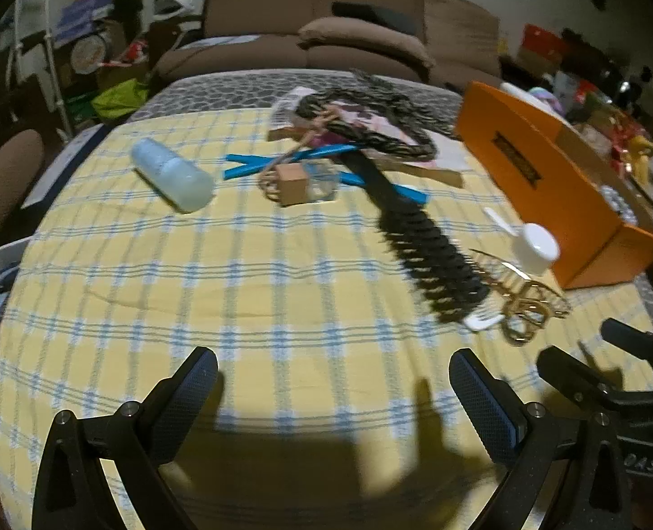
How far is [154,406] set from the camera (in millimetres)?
65

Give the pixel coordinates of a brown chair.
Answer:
(1, 178)

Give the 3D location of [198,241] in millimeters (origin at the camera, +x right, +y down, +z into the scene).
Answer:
(-91, -17, 183)

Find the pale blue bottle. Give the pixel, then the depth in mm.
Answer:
[172,175], 188 mm

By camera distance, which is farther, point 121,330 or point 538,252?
point 538,252

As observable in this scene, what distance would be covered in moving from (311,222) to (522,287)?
171 millimetres

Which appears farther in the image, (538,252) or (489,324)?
(538,252)

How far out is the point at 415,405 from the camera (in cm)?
12.9

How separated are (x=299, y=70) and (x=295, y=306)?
1.888 ft

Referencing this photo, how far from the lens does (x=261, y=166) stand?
0.766 feet

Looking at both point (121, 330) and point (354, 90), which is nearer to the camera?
point (121, 330)

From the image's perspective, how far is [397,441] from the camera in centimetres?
11.7

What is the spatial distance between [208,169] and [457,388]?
0.851 ft

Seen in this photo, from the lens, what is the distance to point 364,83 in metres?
0.358

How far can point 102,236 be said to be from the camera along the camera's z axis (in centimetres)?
17.6

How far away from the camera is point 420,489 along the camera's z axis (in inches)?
3.94

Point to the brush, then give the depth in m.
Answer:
(430, 250), 0.165 m

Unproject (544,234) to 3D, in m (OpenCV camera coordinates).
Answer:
(0.198, -0.029, 0.197)

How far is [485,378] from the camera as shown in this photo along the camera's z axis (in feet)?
0.259

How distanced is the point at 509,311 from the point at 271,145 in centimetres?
27.0
